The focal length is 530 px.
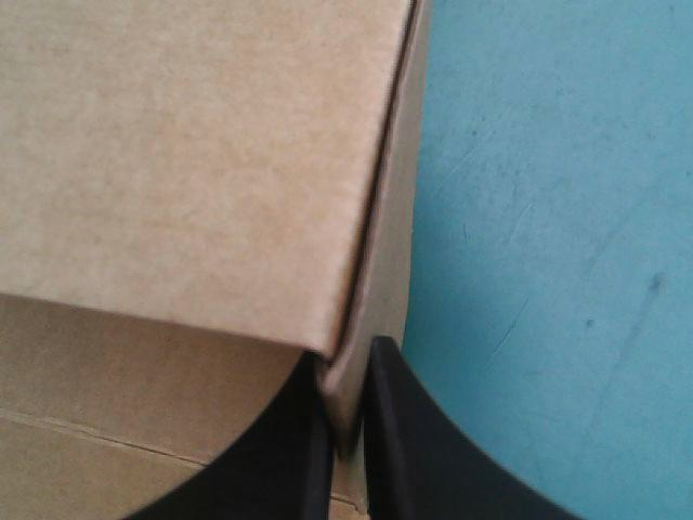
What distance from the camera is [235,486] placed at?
65mm

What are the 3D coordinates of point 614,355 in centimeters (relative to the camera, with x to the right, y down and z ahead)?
(13.4, 6.0, 26.9)

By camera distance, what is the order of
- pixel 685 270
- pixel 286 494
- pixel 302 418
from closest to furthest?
1. pixel 286 494
2. pixel 302 418
3. pixel 685 270

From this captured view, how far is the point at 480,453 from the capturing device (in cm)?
7.6

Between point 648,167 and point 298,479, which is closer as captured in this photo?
point 298,479

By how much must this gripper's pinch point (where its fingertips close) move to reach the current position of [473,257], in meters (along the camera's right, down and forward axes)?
(0.067, -0.020, 0.162)

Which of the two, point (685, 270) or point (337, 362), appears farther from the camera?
point (685, 270)

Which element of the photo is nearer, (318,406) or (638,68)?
(318,406)

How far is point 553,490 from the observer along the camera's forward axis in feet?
0.888

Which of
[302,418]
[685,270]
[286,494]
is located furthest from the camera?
[685,270]

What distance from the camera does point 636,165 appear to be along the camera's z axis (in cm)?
27.4

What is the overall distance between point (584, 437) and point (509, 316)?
0.068 meters

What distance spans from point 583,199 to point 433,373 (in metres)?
0.119

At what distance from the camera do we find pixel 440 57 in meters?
0.296

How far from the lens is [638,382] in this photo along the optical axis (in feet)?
0.874

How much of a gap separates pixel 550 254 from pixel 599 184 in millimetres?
43

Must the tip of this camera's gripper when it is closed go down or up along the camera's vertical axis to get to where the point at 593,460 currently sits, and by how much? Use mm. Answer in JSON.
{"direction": "down", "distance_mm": 80}

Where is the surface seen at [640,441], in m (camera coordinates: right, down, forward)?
(0.145, 0.101, 0.264)

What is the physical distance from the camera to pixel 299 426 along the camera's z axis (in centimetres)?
8.2

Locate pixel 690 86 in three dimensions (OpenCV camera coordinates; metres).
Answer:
(0.174, -0.075, 0.272)

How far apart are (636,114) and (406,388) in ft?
0.800

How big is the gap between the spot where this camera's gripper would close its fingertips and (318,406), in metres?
0.035

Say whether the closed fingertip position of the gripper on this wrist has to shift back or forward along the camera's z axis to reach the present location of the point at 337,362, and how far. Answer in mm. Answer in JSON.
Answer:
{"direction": "back", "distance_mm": 44}

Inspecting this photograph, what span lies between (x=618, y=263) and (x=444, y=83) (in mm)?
130

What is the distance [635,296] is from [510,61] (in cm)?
13.7

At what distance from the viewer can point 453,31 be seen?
29.6 centimetres

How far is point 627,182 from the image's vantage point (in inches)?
10.77
